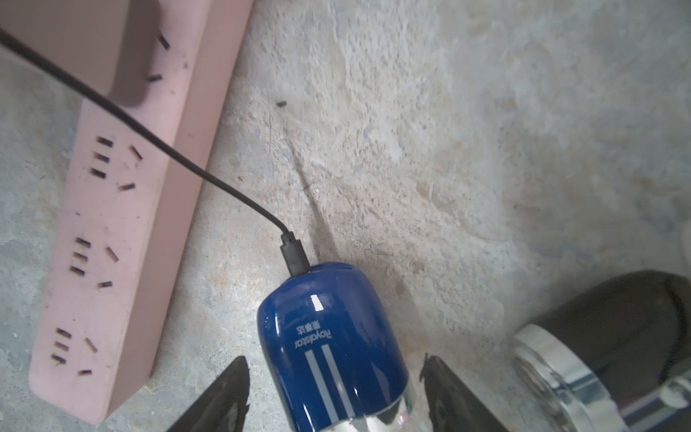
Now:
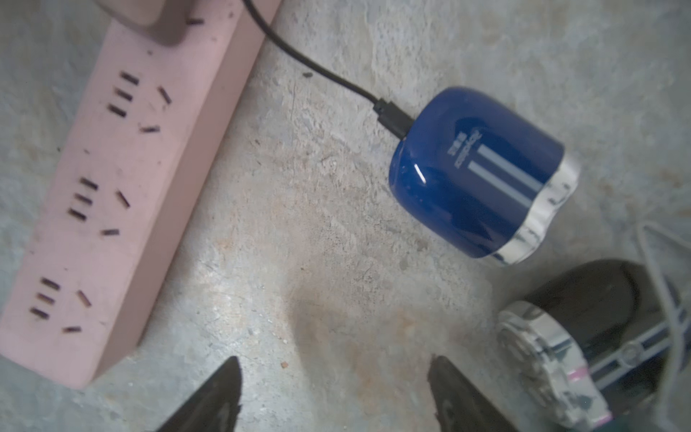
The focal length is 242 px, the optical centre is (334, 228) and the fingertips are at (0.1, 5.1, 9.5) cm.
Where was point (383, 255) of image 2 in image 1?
[376, 280]
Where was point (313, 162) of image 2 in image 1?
[295, 191]
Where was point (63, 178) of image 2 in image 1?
[62, 239]
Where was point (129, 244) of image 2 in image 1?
[122, 294]
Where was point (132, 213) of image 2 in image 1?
[121, 266]
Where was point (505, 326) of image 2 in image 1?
[517, 354]
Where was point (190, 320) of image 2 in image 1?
[197, 354]
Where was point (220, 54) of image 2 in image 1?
[180, 105]
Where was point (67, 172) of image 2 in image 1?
[65, 234]
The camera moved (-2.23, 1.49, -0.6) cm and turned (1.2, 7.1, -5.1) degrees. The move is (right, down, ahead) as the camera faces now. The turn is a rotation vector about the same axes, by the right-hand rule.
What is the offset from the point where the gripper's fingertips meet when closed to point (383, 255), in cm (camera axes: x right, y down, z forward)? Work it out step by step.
Same point in image 1: (376, 280)
Lens distortion: small
With the camera's turn undone = (376, 280) rotated by (-1.2, -7.1, 5.1) degrees = (341, 287)
Parallax in x = 341 - 383 = -42 px
Pixels from centre = 341 - 334 = 7 px
Depth = (focal length · move right - pixels from centre · move ahead) / parallax = (242 · (-2.23) - 7 · (-0.6)) / (-42) = (-539.66 - (-4.2)) / (-42) = -535.46 / (-42) = 12.7 cm
Right of the camera ≈ 2.5 cm
Down from the camera ≈ 1.3 cm
From the fingertips = (right, down, depth) - fingertips = (2.5, 1.3, 12.7) - (0.1, 5.1, 9.5) = (2.4, -3.8, 3.2) cm
Between the fingers? no
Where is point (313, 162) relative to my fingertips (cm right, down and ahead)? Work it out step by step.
Same point in image 1: (295, 191)
Lens distortion: small
With the camera's turn undone = (295, 191) rotated by (-1.2, -7.1, 5.1) degrees = (267, 190)
Parallax in x = 267 - 313 = -46 px
Pixels from centre = 267 - 334 = -67 px
Depth = (focal length · move right - pixels from centre · move ahead) / parallax = (242 · (-2.23) - (-67) · (-0.6)) / (-46) = (-539.66 - 40.2) / (-46) = -579.86 / (-46) = 12.6 cm
Right of the camera ≈ -1.1 cm
Down from the camera ≈ -3.2 cm
From the fingertips = (right, down, depth) - fingertips = (-1.1, -3.2, 12.6) - (0.1, 5.1, 9.5) = (-1.2, -8.3, 3.1) cm
Between the fingers? no
